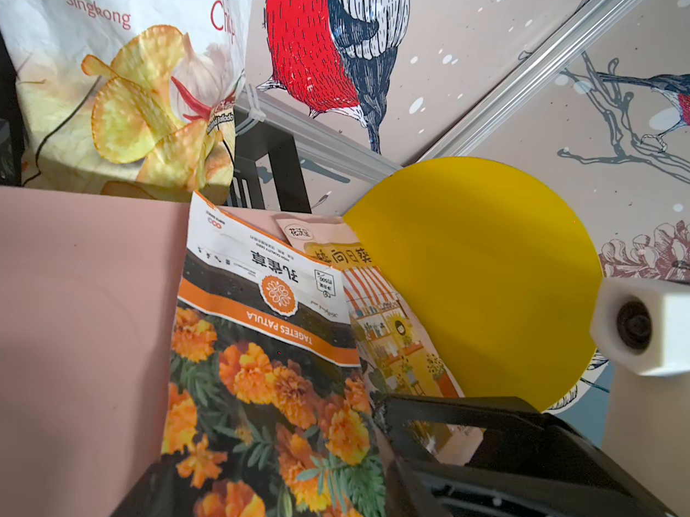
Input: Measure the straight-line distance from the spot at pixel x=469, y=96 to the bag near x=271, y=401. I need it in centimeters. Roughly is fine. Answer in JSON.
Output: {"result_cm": 63}
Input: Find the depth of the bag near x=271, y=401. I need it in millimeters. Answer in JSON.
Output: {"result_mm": 148}
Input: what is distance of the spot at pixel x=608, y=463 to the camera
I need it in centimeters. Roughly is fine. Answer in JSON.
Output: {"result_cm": 18}
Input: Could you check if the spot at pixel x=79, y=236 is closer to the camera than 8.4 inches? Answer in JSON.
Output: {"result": true}
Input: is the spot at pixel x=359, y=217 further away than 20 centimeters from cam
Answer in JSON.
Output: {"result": true}
